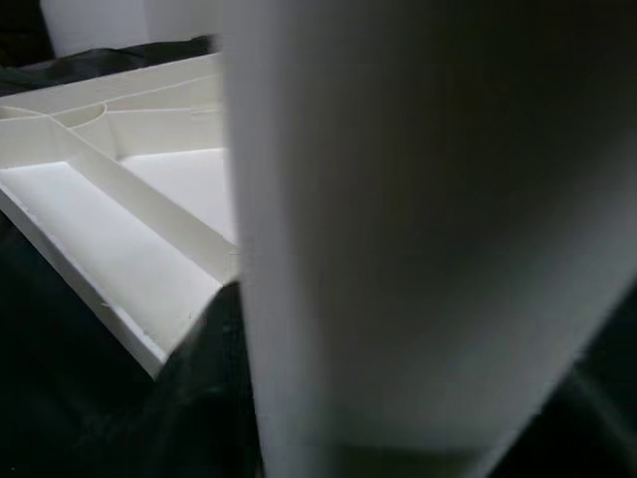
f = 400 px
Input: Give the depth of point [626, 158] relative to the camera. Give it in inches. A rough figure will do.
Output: approx. 2 in
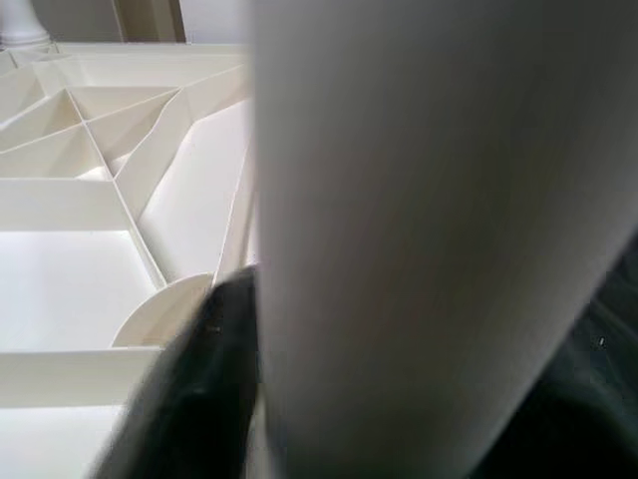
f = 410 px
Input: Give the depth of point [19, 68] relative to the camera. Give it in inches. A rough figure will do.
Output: approx. 14 in
